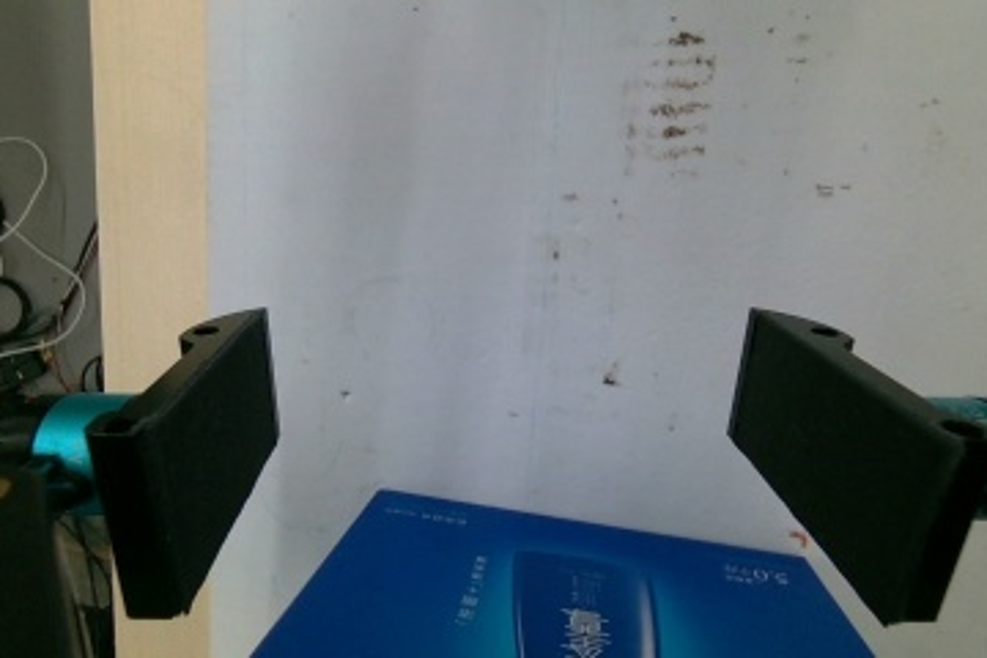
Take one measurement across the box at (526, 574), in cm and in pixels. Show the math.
Real span ≈ 25.6 cm
Edge pixels: (316, 574), (815, 574)
Span in pixels = 815 - 316 = 499 px
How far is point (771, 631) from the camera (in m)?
0.263
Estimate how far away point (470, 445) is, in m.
0.352
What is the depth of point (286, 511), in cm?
38.3
